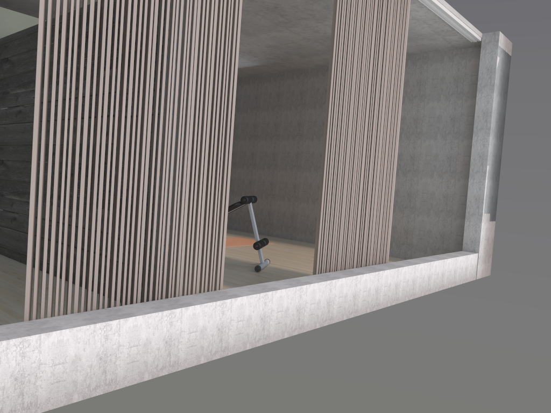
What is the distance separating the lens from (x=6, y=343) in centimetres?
171

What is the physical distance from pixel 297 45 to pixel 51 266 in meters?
5.17

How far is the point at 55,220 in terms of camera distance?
79.7 inches

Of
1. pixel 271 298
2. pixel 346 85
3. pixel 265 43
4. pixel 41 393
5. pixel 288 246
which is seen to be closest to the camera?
pixel 41 393

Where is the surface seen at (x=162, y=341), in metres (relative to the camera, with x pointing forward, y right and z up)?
(2.24, -0.53, -0.63)

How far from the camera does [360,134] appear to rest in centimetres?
379

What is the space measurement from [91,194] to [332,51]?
2064 mm

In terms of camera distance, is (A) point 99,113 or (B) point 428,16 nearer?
(A) point 99,113

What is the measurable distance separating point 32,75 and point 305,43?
3.41 metres

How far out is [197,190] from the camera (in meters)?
2.62

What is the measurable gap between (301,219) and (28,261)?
589 centimetres

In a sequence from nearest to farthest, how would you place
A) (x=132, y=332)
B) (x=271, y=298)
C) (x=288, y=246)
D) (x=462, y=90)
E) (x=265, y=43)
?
(x=132, y=332)
(x=271, y=298)
(x=462, y=90)
(x=265, y=43)
(x=288, y=246)

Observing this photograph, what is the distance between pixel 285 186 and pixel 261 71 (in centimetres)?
199

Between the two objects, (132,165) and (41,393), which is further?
(132,165)

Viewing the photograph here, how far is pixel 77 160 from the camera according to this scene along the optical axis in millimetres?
2067

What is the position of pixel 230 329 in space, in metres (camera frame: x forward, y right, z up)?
(2.57, -0.24, -0.66)

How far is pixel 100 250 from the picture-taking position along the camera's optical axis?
346 cm

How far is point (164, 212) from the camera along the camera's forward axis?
95.8 inches

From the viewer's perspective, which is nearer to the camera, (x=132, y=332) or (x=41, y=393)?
(x=41, y=393)

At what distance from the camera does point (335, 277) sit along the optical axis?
134 inches

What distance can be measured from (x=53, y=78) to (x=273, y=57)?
17.9 feet

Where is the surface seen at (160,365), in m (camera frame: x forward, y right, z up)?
(2.24, -0.54, -0.75)

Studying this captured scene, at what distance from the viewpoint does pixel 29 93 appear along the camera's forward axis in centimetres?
430
